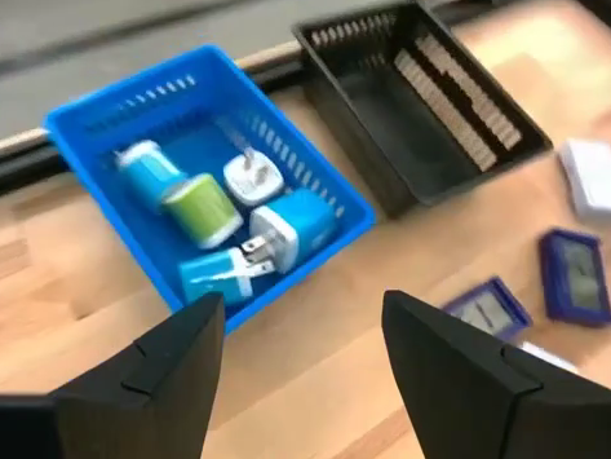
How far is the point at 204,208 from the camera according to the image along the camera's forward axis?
0.222 m

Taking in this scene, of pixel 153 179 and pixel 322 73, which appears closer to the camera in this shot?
pixel 153 179

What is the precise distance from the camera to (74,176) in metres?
0.254

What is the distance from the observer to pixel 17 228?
9.17 inches

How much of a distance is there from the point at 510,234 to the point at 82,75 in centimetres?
109.2

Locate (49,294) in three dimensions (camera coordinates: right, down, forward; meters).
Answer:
(-0.143, 0.036, 0.220)

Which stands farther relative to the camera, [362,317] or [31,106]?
[31,106]

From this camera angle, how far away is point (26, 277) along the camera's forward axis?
0.222 meters

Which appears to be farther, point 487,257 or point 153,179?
point 487,257

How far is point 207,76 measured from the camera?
25.9 cm

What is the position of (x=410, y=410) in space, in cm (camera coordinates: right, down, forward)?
(2.3, 4.1, 9.6)

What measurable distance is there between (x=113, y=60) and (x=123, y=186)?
0.994 meters

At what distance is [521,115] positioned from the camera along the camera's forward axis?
0.287 m

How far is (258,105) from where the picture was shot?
0.242 m

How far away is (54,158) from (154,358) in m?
0.229

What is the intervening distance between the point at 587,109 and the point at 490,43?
10.1 centimetres

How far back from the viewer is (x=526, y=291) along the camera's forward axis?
0.933 feet

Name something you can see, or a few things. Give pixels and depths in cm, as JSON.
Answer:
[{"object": "bin", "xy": [200, 135], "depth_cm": 28.4}]
